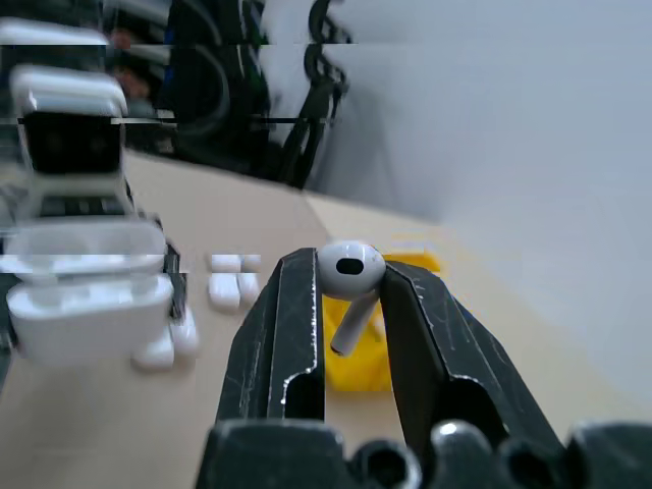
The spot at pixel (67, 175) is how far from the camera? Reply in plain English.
The range from the camera to the spot at pixel (67, 175) is 17.8cm.

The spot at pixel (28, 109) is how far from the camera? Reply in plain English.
The range from the camera to the spot at pixel (28, 109) is 16.0cm.

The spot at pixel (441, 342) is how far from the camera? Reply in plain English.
The range from the camera to the spot at pixel (441, 342) is 6.3cm.

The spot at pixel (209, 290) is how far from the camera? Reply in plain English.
The range from the camera to the spot at pixel (209, 290) is 41.6cm.

